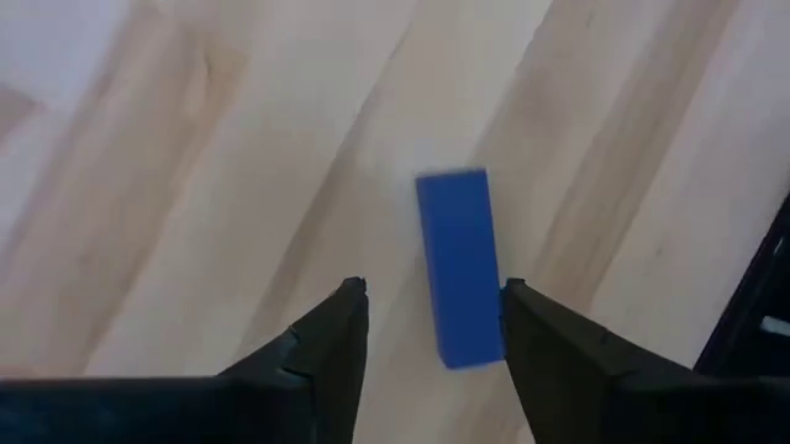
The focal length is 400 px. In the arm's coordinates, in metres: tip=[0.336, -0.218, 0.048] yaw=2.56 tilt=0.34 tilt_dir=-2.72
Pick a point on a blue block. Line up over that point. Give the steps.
Blue block: at (451, 193)
Where the gripper would land: (400, 265)
Gap right in the image ≈ 0.017 m
Gap up in the image ≈ 0.029 m
Image right, in the arm's axes = (cos(yaw), sin(yaw)) = (cos(2.56), sin(2.56)) = (-0.836, 0.549)
Image up, in the arm's axes = (-sin(yaw), cos(yaw)) = (-0.549, -0.836)
Move = gap right × image right + gap up × image up = 0.017 × (-0.836, 0.549) + 0.029 × (-0.549, -0.836) = (-0.030, -0.015) m
New position = tip + move = (0.336, -0.218) + (-0.030, -0.015) = (0.306, -0.233) m
Length of the move = √((-0.030)² + (-0.015)²) = 0.034 m
Lined up to begin with (within 0.02 m)? 0.034 ≥ 0.02, so no
